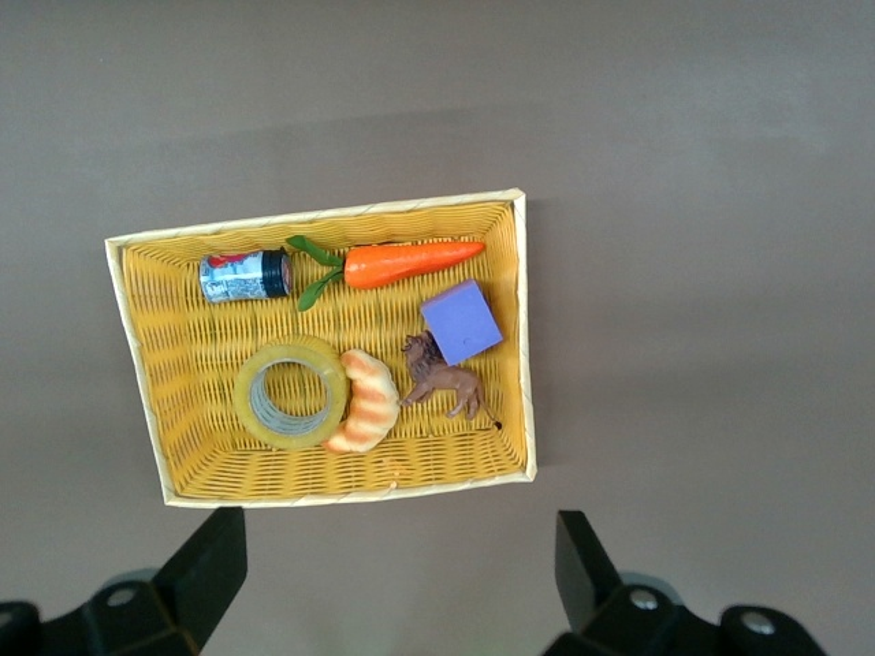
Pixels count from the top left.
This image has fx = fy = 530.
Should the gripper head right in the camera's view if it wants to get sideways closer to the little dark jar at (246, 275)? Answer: no
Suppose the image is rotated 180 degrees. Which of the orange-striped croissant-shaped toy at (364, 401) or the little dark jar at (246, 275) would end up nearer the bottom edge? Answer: the little dark jar
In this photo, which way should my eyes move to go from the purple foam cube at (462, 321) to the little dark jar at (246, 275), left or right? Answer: left
